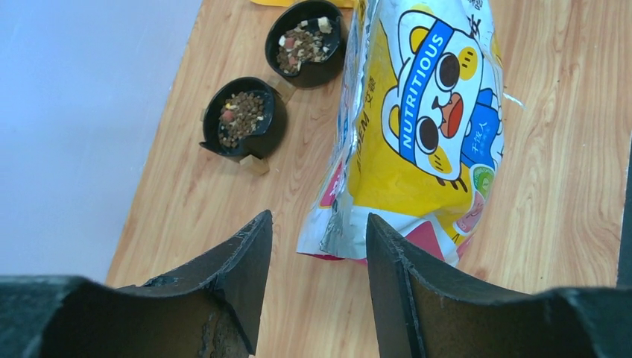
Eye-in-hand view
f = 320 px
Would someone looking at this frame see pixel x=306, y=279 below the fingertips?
Yes.

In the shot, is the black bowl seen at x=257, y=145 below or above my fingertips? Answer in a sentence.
In the shot, the black bowl seen at x=257, y=145 is above the fingertips.

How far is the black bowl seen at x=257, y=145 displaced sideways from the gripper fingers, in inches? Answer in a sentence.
The lateral offset of the black bowl seen at x=257, y=145 from the gripper fingertips is 3.6 inches left.

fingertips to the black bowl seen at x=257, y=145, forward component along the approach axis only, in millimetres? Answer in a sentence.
In the gripper's forward direction, the gap from the tips to the black bowl seen at x=257, y=145 measures 247 millimetres.

